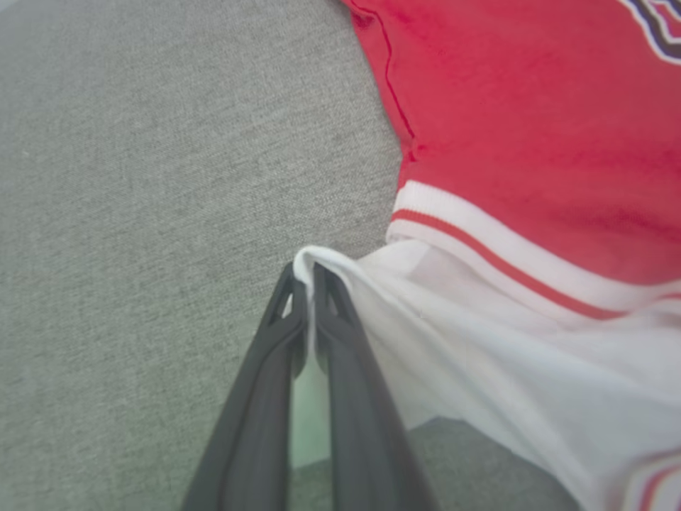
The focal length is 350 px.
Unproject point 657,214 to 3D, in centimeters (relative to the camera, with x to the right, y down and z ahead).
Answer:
(8.9, -1.1, 9.6)

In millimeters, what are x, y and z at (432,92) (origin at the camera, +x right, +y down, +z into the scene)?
(33, -59, 124)

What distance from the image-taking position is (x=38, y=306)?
130 millimetres

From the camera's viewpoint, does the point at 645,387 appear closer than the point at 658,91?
Yes

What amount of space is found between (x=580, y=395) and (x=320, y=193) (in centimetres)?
9.5

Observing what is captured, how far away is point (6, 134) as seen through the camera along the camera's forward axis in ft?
0.57

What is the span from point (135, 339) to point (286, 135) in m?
0.09

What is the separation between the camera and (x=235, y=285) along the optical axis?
0.385 ft

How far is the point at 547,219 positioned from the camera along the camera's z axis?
10.1 centimetres

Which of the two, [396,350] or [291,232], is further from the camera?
[291,232]

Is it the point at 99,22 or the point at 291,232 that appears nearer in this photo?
the point at 291,232

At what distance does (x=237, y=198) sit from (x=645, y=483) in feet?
0.47

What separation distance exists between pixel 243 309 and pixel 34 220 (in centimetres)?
11.4

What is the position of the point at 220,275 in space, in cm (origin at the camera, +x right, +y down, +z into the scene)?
(-4.2, 0.7, 11.9)

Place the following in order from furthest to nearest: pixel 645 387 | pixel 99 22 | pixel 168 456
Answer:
pixel 99 22 > pixel 168 456 > pixel 645 387

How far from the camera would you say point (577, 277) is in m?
0.10

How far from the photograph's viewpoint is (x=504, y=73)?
12.2 cm

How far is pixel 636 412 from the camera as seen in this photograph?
8.3 cm

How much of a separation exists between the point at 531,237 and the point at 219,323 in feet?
0.33

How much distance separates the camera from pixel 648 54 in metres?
0.11

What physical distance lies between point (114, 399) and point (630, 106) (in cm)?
19.6

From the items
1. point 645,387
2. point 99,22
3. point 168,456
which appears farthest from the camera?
point 99,22

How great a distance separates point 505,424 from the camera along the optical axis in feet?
0.31
